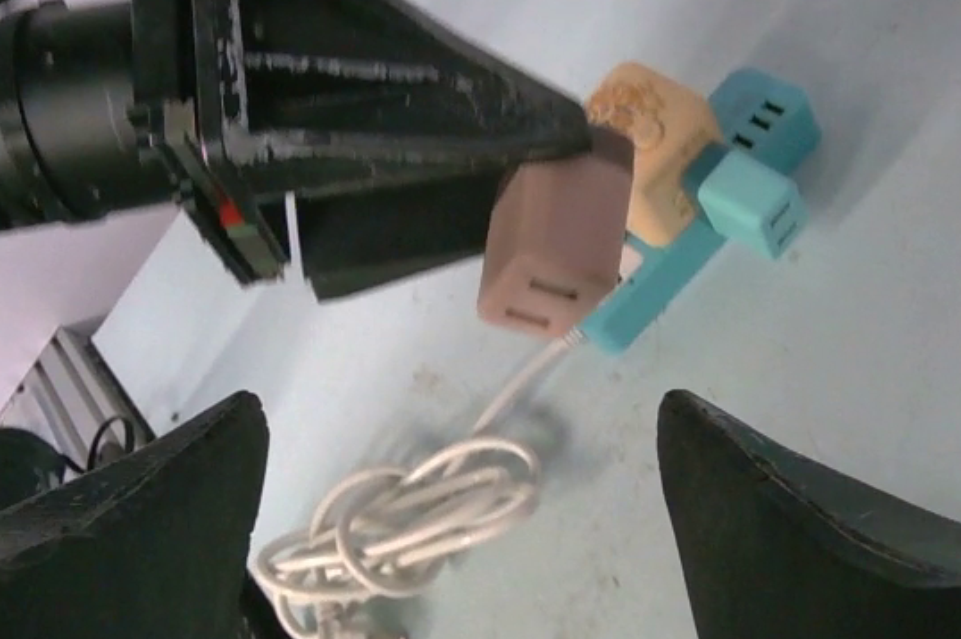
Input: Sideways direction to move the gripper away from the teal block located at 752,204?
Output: left
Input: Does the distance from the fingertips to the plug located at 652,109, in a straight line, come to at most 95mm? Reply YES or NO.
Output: NO
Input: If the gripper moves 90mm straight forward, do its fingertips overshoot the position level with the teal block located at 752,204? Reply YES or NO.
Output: NO
